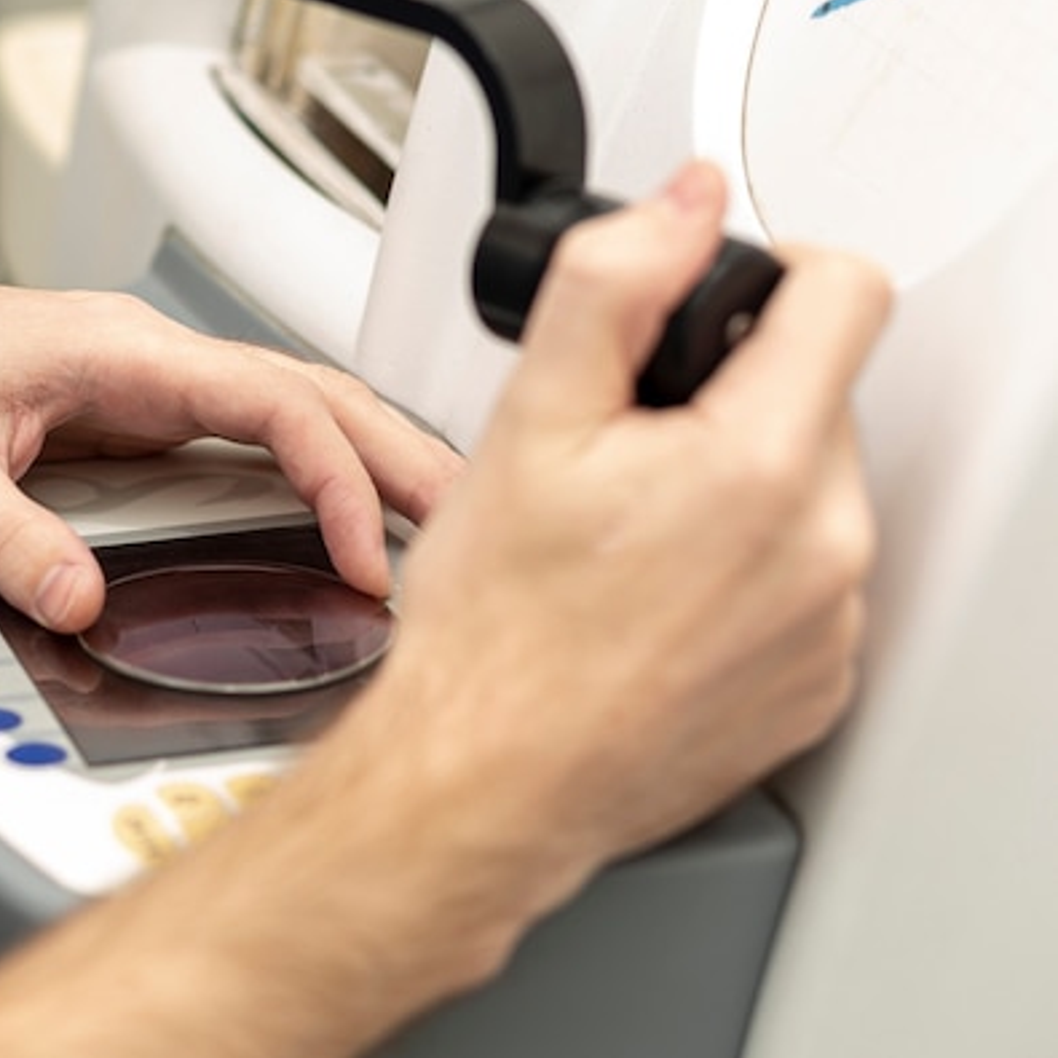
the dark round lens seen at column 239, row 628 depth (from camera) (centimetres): 78.4
